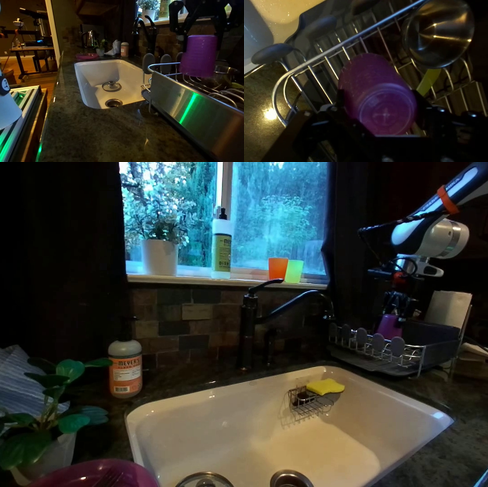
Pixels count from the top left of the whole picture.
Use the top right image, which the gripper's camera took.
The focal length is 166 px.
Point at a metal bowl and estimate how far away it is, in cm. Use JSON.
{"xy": [442, 33], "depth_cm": 23.8}
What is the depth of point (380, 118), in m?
0.139
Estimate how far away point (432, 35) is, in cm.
25.3
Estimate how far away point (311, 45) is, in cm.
27.4
